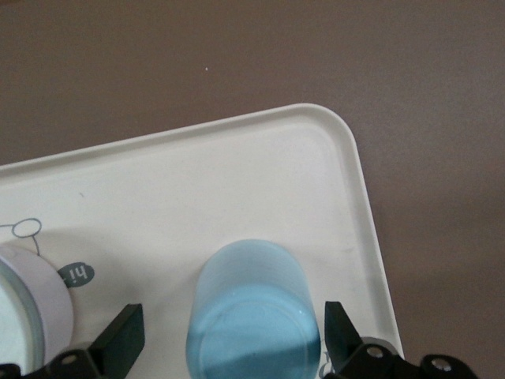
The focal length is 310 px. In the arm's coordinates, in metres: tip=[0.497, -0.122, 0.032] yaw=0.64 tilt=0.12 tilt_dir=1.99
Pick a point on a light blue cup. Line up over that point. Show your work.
Light blue cup: pixel (253, 331)
Going straight down, the gripper lands at: (235, 308)
Error right in the image: about 0.009 m
Error up in the image: about 0.007 m (as if seen from straight overhead; perspective puts the point's pixel below the landing spot)
Image right, in the arm's axes = (cos(yaw), sin(yaw)) = (cos(0.64), sin(0.64)) = (0.802, 0.597)
Image up, in the arm's axes = (-sin(yaw), cos(yaw)) = (-0.597, 0.802)
Move = error right * image right + error up * image up = 0.009 * (0.802, 0.597) + 0.007 * (-0.597, 0.802) = (0.003, 0.011) m
Goal = tip + move = (0.497, -0.122) + (0.003, 0.011) = (0.500, -0.111) m
Length of the move = sqrt(0.003^2 + 0.011^2) = 0.011 m
Lined up before the move (within 0.02 m)? 0.011 < 0.02, so yes
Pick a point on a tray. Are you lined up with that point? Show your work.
Tray: pixel (136, 211)
Going straight down, the gripper lands at: (235, 308)
Error right in the image: about -0.067 m
Error up in the image: about 0.052 m
Image right, in the arm's axes = (cos(yaw), sin(yaw)) = (cos(0.64), sin(0.64)) = (0.802, 0.597)
Image up, in the arm's axes = (-sin(yaw), cos(yaw)) = (-0.597, 0.802)
Move = error right * image right + error up * image up = -0.067 * (0.802, 0.597) + 0.052 * (-0.597, 0.802) = (-0.085, 0.002) m
Goal = tip + move = (0.497, -0.122) + (-0.085, 0.002) = (0.412, -0.120) m
Length of the move = sqrt((-0.085)^2 + 0.002^2) = 0.085 m
Lined up (within 0.02 m)? 0.085 >= 0.02, so no
